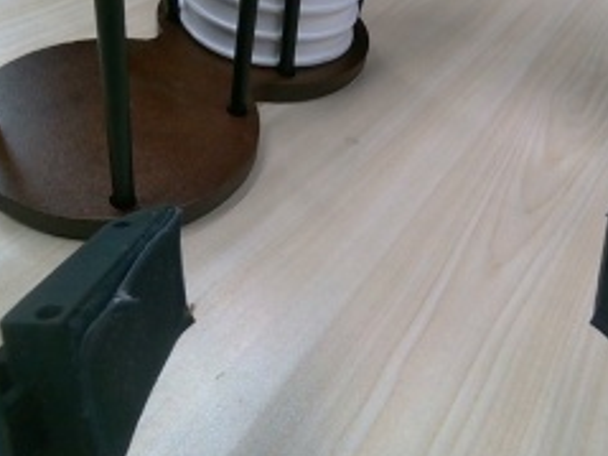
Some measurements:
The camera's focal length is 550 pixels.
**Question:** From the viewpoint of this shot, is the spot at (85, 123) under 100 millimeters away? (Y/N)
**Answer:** N

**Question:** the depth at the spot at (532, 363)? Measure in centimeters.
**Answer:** 18.3 centimeters

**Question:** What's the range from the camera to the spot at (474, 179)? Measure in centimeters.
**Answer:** 24.0 centimeters

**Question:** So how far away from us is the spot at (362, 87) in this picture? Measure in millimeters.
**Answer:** 271 millimeters

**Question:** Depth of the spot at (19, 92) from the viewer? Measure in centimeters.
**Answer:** 21.1 centimeters

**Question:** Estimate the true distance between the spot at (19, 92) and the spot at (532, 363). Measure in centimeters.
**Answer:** 21.0 centimeters

